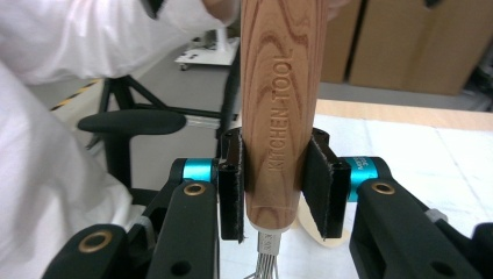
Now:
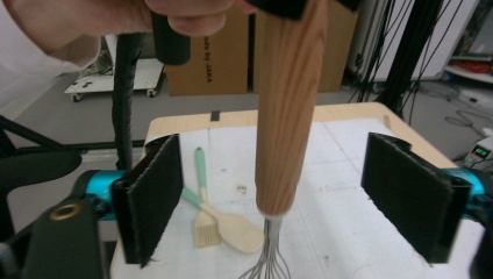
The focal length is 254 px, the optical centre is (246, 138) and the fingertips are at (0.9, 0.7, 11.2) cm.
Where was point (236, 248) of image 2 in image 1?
[313, 238]
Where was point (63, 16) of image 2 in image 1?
out of view
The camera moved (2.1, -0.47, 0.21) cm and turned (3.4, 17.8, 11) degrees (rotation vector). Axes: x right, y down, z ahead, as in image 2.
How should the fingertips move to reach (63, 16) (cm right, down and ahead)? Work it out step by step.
In image 1: out of view, so can't triangulate
Depth ≈ 15.9 cm
Right of the camera ≈ -11.7 cm
Down from the camera ≈ -7.8 cm
Offset = (right, down, depth) - fingertips = (-11.7, -7.8, 15.9) - (0.9, 0.7, 11.2) = (-12.6, -8.5, 4.7) cm
Would closing now pinch that exact spot? no
